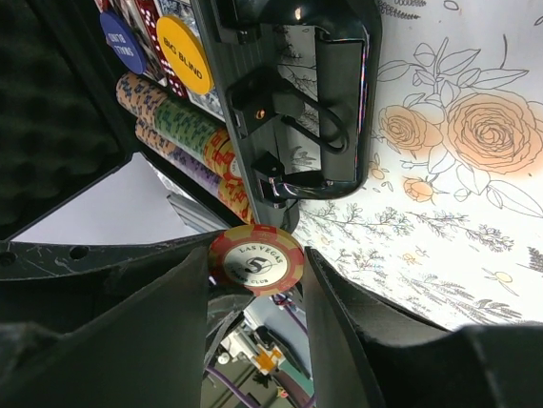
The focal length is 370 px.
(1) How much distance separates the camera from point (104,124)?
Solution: about 39.5 centimetres
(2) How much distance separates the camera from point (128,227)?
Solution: about 74.0 centimetres
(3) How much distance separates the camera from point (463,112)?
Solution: about 15.7 centimetres
